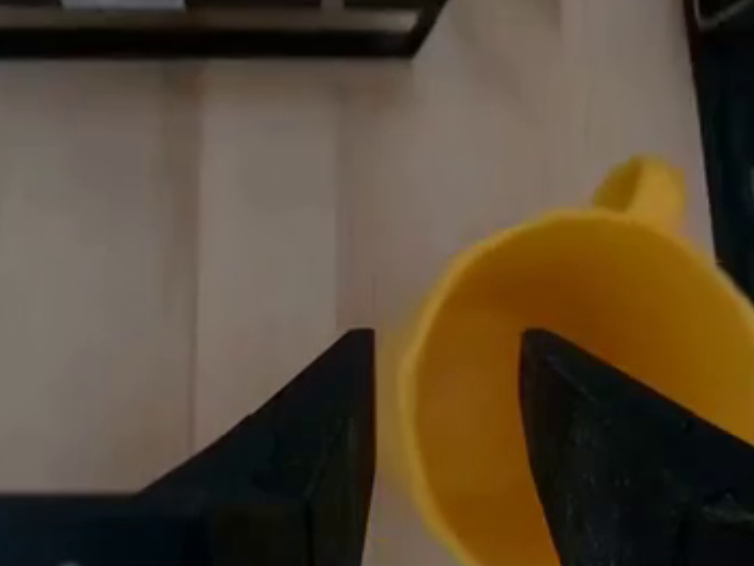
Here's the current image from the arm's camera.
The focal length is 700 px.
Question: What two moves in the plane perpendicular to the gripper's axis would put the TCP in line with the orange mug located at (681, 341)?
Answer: 2.4 in to the right; 1.1 in down

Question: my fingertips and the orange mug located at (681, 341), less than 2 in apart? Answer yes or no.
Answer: No

